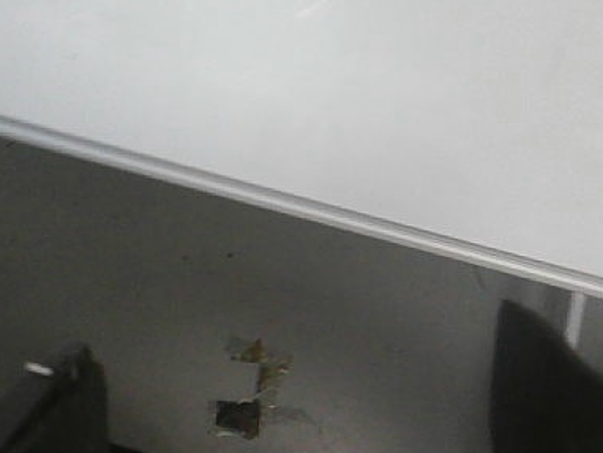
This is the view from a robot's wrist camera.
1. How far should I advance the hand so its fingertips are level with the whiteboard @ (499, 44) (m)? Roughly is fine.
0.30
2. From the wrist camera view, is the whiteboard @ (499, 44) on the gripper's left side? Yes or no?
no
